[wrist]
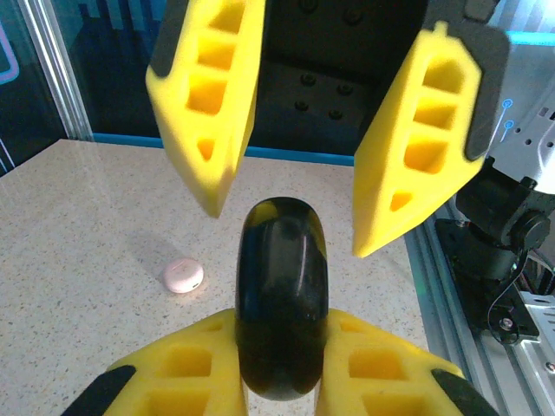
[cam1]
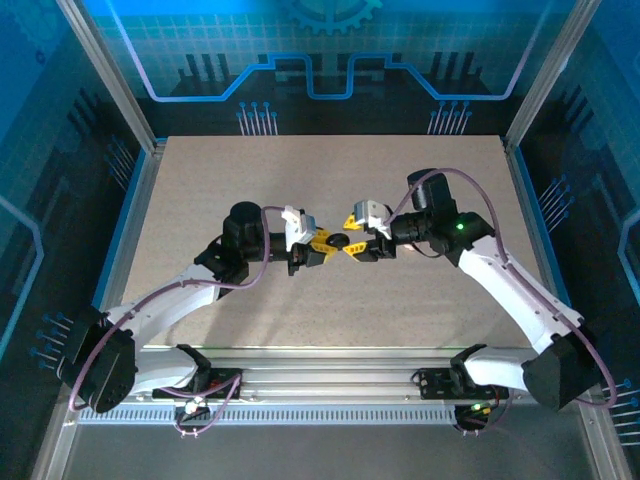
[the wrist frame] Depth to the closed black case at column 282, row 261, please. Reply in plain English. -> From the lens, the closed black case at column 282, row 261 is about 67 millimetres away.
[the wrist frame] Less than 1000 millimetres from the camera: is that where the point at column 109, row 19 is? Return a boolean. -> true
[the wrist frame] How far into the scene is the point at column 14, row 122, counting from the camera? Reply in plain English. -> The point at column 14, row 122 is at a depth of 626 millimetres.
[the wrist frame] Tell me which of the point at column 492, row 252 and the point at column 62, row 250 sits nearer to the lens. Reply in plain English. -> Checking the point at column 492, row 252 against the point at column 62, row 250, the one with less depth is the point at column 492, row 252.
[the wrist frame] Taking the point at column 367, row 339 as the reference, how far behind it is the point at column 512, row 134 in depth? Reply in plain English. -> The point at column 512, row 134 is farther from the camera than the point at column 367, row 339 by 276 millimetres.
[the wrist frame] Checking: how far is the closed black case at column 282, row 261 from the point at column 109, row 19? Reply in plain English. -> The segment joining the closed black case at column 282, row 261 and the point at column 109, row 19 has a length of 747 millimetres.
